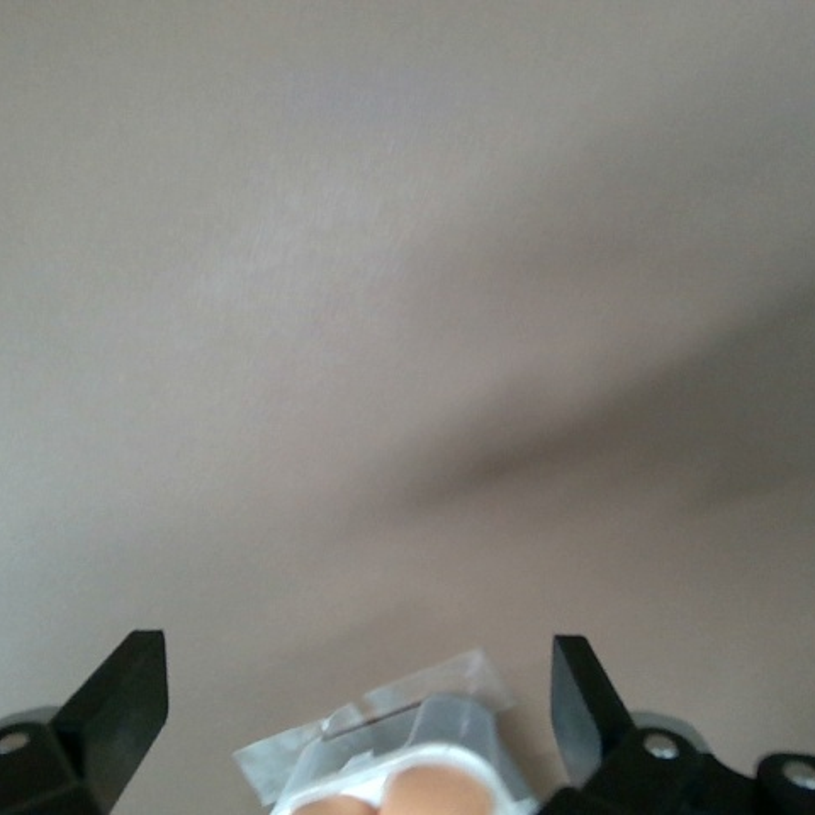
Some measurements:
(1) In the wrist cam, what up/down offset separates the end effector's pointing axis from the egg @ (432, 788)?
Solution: down: 0.093 meters
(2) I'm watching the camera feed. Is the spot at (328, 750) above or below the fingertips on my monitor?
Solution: below
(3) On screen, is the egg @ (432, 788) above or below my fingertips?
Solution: below
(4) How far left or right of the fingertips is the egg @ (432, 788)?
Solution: right: 0.021 meters
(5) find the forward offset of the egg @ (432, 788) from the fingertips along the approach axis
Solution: about 0.073 meters
